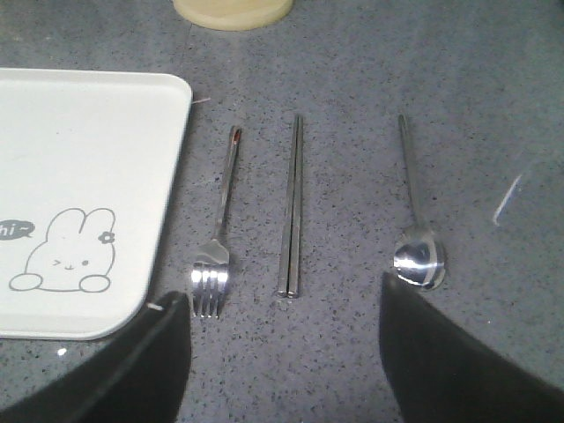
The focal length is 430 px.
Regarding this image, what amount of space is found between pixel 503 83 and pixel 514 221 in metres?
0.183

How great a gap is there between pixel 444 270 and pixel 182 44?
0.363 metres

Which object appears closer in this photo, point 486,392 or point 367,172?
point 486,392

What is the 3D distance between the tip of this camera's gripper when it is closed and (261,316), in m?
0.178

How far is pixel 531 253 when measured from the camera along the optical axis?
321mm

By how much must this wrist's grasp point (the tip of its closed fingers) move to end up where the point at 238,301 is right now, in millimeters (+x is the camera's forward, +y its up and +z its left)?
(178, -36, 31)

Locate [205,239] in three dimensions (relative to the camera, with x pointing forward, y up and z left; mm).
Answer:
(325, -28, 55)

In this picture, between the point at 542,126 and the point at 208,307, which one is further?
the point at 542,126

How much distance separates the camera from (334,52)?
1.581 feet

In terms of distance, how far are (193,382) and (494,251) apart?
0.754 ft

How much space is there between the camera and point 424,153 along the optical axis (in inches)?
15.14

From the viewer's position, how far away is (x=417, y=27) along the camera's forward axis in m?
0.517

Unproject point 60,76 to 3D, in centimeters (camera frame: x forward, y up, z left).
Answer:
(42.9, 12.3, 21.5)

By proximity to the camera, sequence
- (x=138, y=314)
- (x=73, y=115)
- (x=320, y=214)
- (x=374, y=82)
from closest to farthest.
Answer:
(x=138, y=314)
(x=320, y=214)
(x=73, y=115)
(x=374, y=82)

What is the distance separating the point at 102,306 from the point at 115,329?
24 millimetres

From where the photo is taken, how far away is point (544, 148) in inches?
15.35

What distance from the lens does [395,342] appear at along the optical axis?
10.5cm

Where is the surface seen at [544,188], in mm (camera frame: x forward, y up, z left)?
(361, 11, -218)

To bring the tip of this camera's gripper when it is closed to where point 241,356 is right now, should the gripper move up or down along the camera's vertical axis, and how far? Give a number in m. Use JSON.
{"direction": "down", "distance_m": 0.065}

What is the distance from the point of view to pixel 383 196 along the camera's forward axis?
0.354 m

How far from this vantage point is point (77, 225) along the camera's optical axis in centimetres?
32.8

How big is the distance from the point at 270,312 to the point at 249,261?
0.042 meters

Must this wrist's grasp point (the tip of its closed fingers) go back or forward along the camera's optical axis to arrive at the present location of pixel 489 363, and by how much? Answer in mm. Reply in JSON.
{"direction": "back", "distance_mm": 40}

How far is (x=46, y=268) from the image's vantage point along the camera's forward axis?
305 millimetres

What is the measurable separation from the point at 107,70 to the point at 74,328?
0.283 m

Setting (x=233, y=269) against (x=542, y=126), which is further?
(x=542, y=126)

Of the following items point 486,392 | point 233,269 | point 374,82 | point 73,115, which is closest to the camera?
point 486,392
